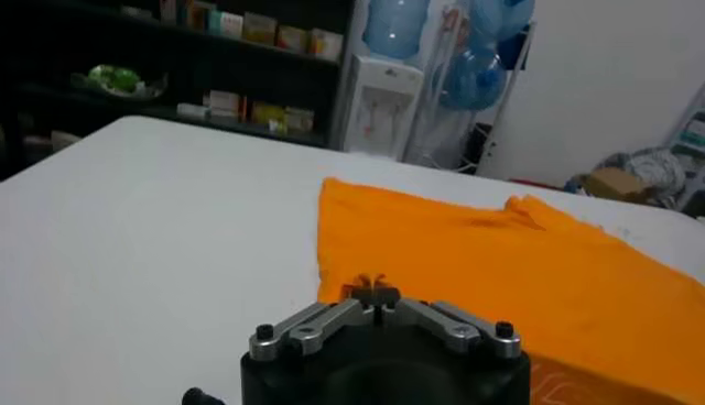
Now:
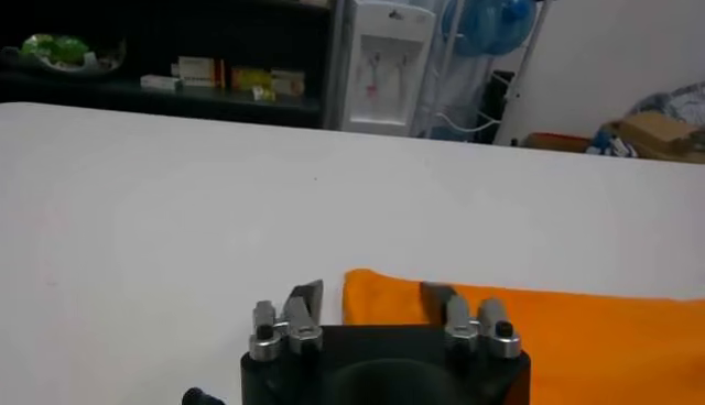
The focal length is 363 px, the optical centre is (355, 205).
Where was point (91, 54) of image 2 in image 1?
[142, 83]
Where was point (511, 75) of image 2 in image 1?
[490, 128]
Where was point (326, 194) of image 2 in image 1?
[319, 181]
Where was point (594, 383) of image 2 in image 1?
[434, 264]
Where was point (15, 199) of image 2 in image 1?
[157, 165]
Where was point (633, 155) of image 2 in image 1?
hidden
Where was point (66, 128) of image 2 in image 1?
[169, 133]
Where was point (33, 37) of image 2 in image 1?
[98, 68]
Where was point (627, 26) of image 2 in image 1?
[590, 96]
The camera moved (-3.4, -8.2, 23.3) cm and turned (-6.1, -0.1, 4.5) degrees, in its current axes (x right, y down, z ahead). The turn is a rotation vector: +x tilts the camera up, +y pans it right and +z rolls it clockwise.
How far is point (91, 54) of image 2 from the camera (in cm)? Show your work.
In image 1: (142, 83)
Lens distortion: small
With the camera's turn undone = (142, 83) rotated by (6.1, 0.1, -4.5) degrees = (123, 57)
Shift in x = 123 − 91 = 32 px
Pixels from centre = 123 − 355 = -232 px
Depth = (focal length × move right − pixels from centre × move ahead) / shift = (363 × (-3.4) − (-232) × 23.3) / 32 = (-1234.2 − (-5405.6)) / 32 = 4171.4 / 32 = 130.4 cm
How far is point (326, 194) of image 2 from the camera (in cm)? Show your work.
In image 1: (319, 181)
Lens distortion: small
With the camera's turn undone = (319, 181) rotated by (6.1, 0.1, -4.5) degrees = (316, 145)
Shift in y = 145 − 194 = -49 px
Pixels from centre = 145 − 205 = -60 px
Depth = (focal length × move down − pixels from centre × move ahead) / shift = (363 × (-8.2) − (-60) × 23.3) / (-49) = (-2976.6 − (-1398)) / (-49) = -1578.6 / (-49) = 32.2 cm
